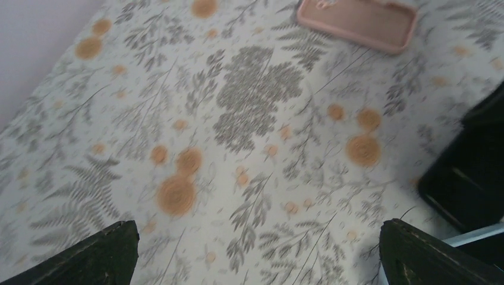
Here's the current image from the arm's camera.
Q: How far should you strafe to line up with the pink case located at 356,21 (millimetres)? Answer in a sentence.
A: The lateral move that lines the hand up with the pink case located at 356,21 is 138 mm right.
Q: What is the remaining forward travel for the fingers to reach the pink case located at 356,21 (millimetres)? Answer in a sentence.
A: To be level with the pink case located at 356,21, the gripper must still advance 321 mm.
